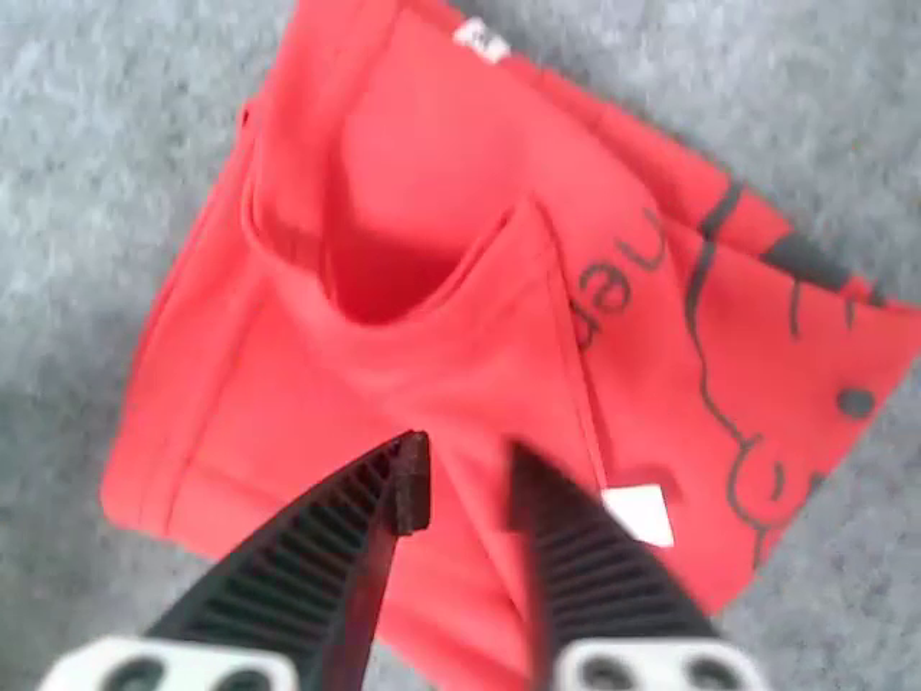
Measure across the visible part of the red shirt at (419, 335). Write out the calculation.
Physical span ~ 18.1 cm
Edge pixels: (196, 220), (787, 525)
Apparent span = sqrt((787 - 196)**2 + (525 - 220)**2) = 665 px
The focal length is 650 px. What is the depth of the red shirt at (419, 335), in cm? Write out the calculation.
Distance from the camera = focal length * physical span / apparent span = 650 * 18.1 / 665 = 17.7 cm
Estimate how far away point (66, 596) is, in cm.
20.5
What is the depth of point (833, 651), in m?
0.21
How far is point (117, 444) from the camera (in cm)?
18.2
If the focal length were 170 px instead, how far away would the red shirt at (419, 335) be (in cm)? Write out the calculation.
Distance from the camera = focal length * physical span / apparent span = 170 * 18.1 / 665 = 4.6 cm
